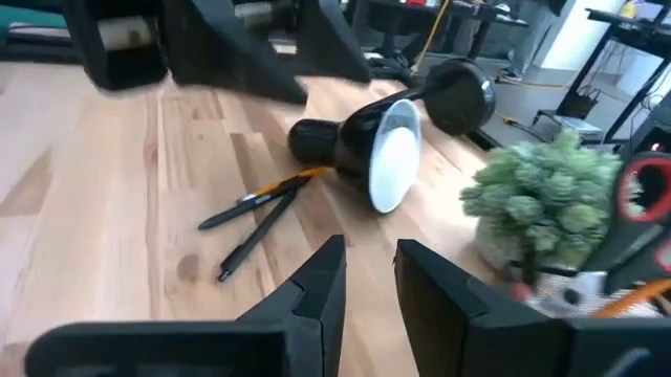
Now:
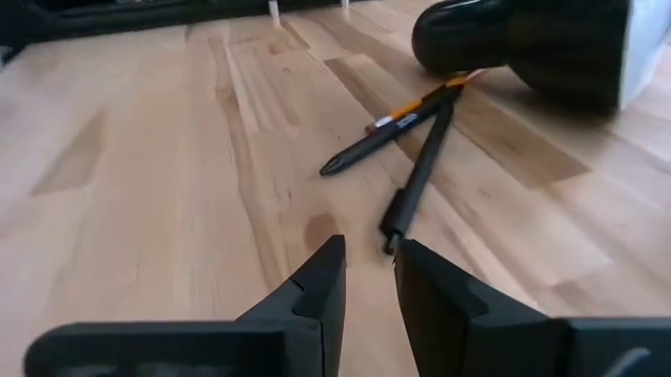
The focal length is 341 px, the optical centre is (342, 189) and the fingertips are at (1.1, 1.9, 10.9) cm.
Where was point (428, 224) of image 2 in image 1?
[249, 267]
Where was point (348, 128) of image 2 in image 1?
[227, 197]
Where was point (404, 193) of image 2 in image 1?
[241, 247]
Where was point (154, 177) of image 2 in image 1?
[88, 213]
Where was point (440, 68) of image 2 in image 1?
[302, 160]
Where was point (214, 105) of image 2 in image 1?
[140, 157]
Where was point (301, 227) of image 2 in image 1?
[177, 262]
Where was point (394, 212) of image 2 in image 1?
[231, 258]
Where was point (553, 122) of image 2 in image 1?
[351, 211]
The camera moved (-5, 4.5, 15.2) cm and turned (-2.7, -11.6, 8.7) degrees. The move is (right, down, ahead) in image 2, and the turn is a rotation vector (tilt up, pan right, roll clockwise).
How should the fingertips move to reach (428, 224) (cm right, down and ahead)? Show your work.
Same point in image 1: (249, 267)
Lens distortion: small
With the camera's turn undone = (249, 267) rotated by (2.7, 11.6, -8.7) degrees = (332, 256)
Parallax in x = 332 - 428 = -96 px
Pixels from centre = 332 - 342 = -10 px
Depth = (focal length * move right - pixels from centre * move ahead) / parallax = (341 * (-5) - (-10) * 15.2) / (-96) = (-1705 - (-152)) / (-96) = -1553 / (-96) = 16.2 cm
Right of the camera = (x - centre x) * depth / focal length = (428 - 342) * 16.2 / 341 = 4.1 cm
Down from the camera = (y - centre y) * depth / focal length = (224 - 189) * 16.2 / 341 = 1.7 cm
From the fingertips = (right, down, depth) - fingertips = (4.1, 1.7, 16.2) - (1.1, 1.9, 10.9) = (3.0, -0.2, 5.3) cm
Would the fingertips close on that exact spot? no
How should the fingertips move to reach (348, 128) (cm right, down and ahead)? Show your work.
Same point in image 1: (227, 197)
Lens distortion: small
With the camera's turn undone = (227, 197) rotated by (2.7, 11.6, -8.7) degrees = (301, 192)
Parallax in y = 192 - 128 = 64 px
Pixels from centre = 192 - 189 = 3 px
Depth = (focal length * move down - pixels from centre * move ahead) / parallax = (341 * 4.5 - 3 * 15.2) / 64 = (1534.5 - 45.6) / 64 = 1488.9 / 64 = 23.3 cm
Right of the camera = (x - centre x) * depth / focal length = (348 - 342) * 23.3 / 341 = 0.4 cm
Down from the camera = (y - centre y) * depth / focal length = (128 - 189) * 23.3 / 341 = -4.2 cm
From the fingertips = (right, down, depth) - fingertips = (0.4, -4.2, 23.3) - (1.1, 1.9, 10.9) = (-0.7, -6.1, 12.4) cm
Would the fingertips close on that exact spot? no
